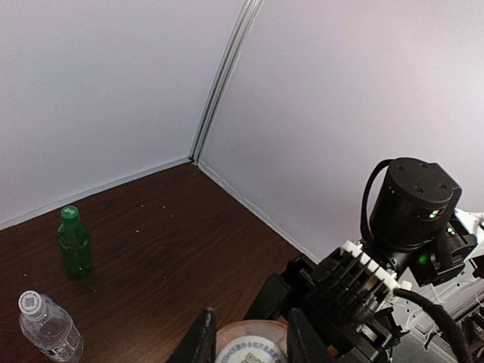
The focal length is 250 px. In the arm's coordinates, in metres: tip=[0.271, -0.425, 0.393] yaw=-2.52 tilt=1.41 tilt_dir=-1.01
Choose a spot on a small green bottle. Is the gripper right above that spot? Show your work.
Small green bottle: pixel (72, 234)
Spot straight below the gripper: below the image
Error right in the image ≈ -0.216 m
Error up in the image ≈ 0.190 m
Image right, in the arm's axes = (cos(yaw), sin(yaw)) = (cos(-2.52), sin(-2.52)) = (-0.813, -0.582)
Image up, in the arm's axes = (-sin(yaw), cos(yaw)) = (0.582, -0.813)
Move = error right * image right + error up * image up = -0.216 * (-0.813, -0.582) + 0.190 * (0.582, -0.813) = (0.286, -0.029) m
Target = tip + move = (0.271, -0.425) + (0.286, -0.029) = (0.557, -0.454) m
Distance to move = sqrt(0.286^2 + (-0.029)^2) = 0.287 m
Lined up (within 0.02 m)? 0.287 >= 0.02, so no
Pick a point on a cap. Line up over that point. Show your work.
Cap: pixel (69, 213)
Spot straight below the gripper: below the image
Error right in the image ≈ -0.221 m
Error up in the image ≈ 0.199 m
Image right, in the arm's axes = (cos(yaw), sin(yaw)) = (cos(-2.52), sin(-2.52)) = (-0.813, -0.582)
Image up, in the arm's axes = (-sin(yaw), cos(yaw)) = (0.582, -0.813)
Move = error right * image right + error up * image up = -0.221 * (-0.813, -0.582) + 0.199 * (0.582, -0.813) = (0.295, -0.033) m
Target = tip + move = (0.271, -0.425) + (0.295, -0.033) = (0.566, -0.458) m
Distance to move = sqrt(0.295^2 + (-0.033)^2) = 0.297 m
Lined up before moving (within 0.02 m)? 0.297 >= 0.02, so no
